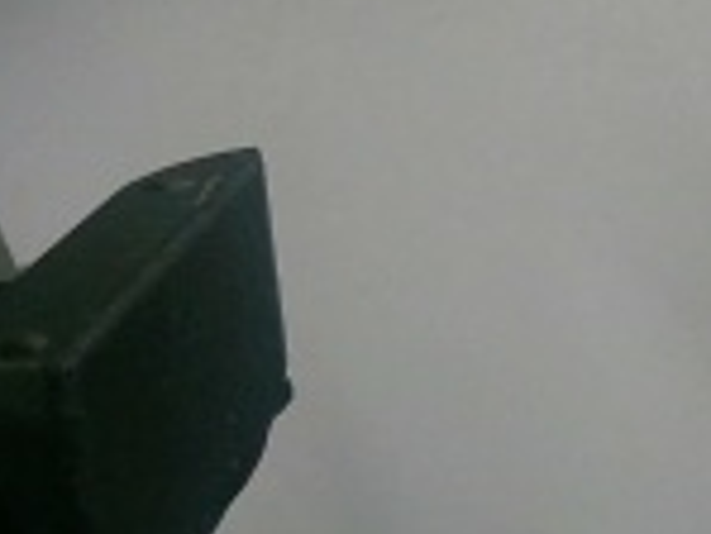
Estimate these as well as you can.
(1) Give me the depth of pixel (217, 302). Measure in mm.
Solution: Close to 90 mm.
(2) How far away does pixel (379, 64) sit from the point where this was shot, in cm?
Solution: Roughly 22.0 cm from the viewpoint.
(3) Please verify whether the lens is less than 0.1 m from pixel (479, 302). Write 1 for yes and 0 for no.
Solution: 0
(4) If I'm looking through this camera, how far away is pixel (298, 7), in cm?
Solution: The camera is 24.0 cm from pixel (298, 7).
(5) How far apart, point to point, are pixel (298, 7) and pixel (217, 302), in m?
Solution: Straight line: 0.163 m.
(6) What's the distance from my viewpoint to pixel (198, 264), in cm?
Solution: Its depth is about 8.7 cm.
